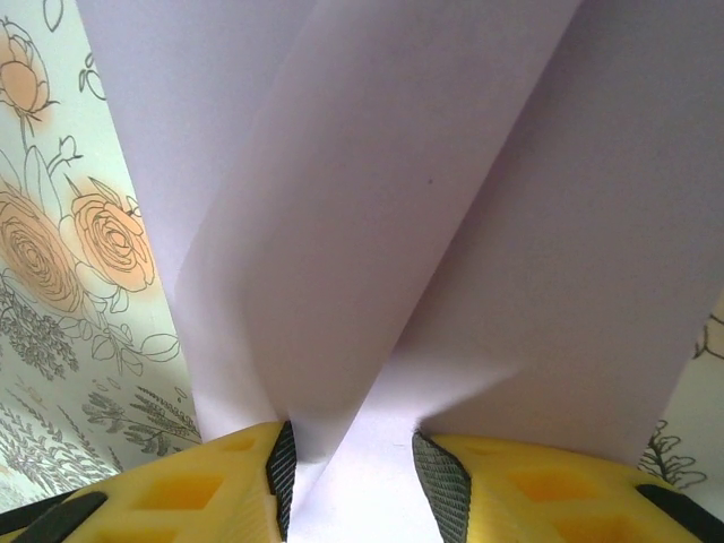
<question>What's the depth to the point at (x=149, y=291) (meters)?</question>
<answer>0.108 meters</answer>
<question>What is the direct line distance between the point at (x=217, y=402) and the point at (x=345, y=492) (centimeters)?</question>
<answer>3.8 centimeters</answer>
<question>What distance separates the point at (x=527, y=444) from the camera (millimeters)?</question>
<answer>76 millimeters</answer>
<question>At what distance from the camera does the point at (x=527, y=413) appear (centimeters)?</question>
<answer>7.3 centimeters</answer>
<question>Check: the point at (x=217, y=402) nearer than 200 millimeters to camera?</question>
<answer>Yes</answer>
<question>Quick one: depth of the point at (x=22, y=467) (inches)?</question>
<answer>10.1 inches</answer>
